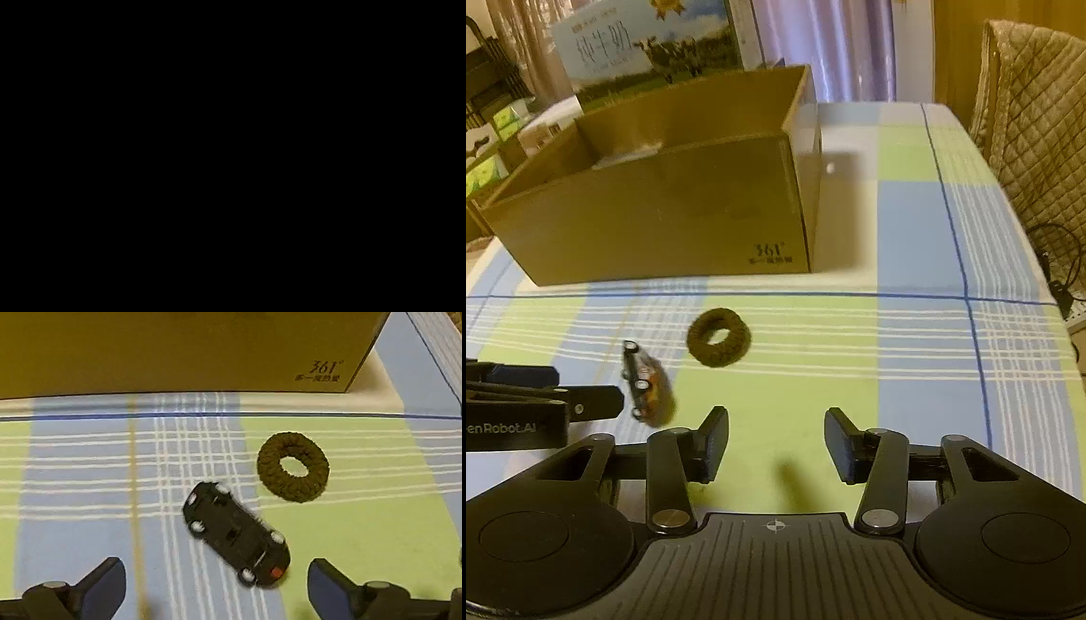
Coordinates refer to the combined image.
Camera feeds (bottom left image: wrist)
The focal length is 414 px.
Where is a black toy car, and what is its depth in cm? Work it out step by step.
Location: (236, 542)
Opposite edges: (187, 497), (283, 577)
Size in pixels = √((283 - 187)² + (577 - 497)²) = 125 px
True size ≈ 6.8 cm
Depth = focal length · true size / size in pixels = 414 · 6.8 / 125 = 22.5 cm
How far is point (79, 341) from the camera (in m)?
0.230
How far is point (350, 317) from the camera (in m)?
0.246
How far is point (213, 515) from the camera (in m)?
0.219
